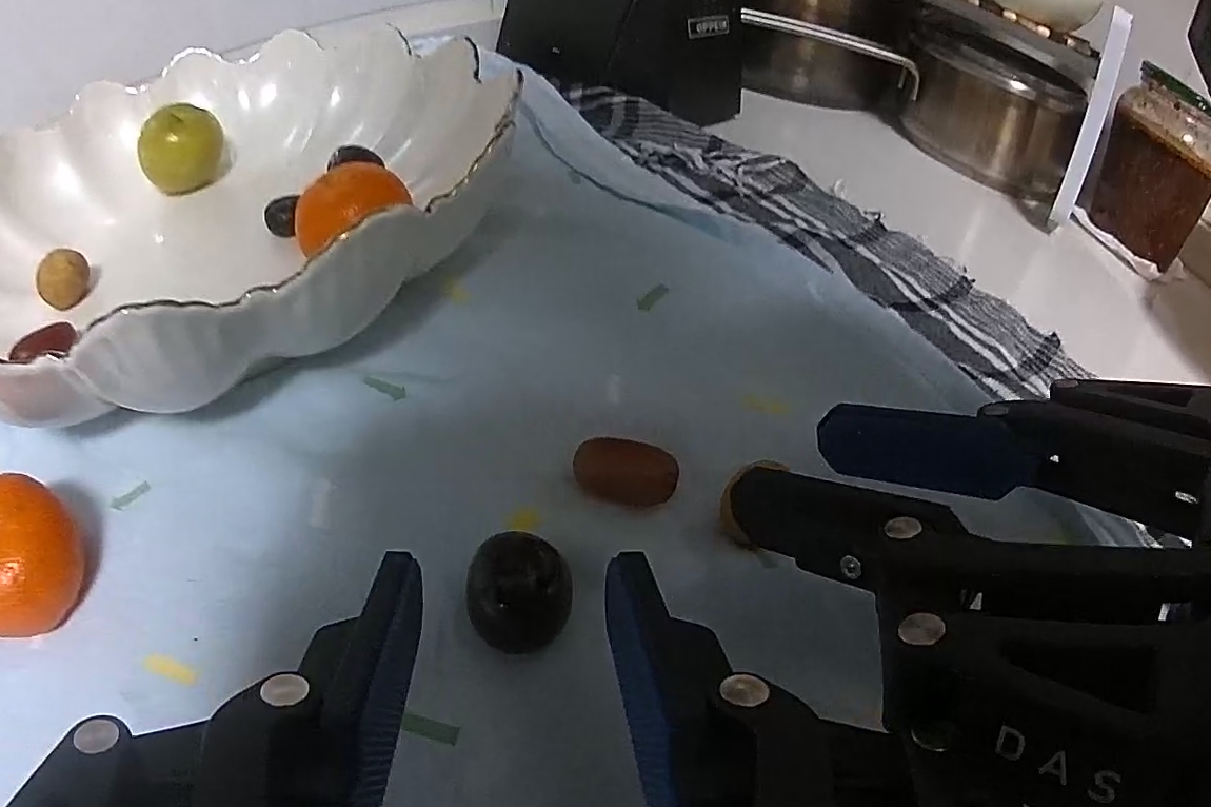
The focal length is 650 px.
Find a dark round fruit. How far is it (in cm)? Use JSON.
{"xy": [521, 603], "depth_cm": 13.7}
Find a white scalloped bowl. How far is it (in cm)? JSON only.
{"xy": [353, 290], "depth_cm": 17.0}
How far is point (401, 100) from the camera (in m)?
0.292
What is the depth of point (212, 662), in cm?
14.0
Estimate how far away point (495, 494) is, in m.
0.176
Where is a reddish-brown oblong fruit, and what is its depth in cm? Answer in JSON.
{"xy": [623, 471], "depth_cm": 17.1}
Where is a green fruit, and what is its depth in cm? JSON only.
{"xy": [179, 148], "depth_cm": 27.7}
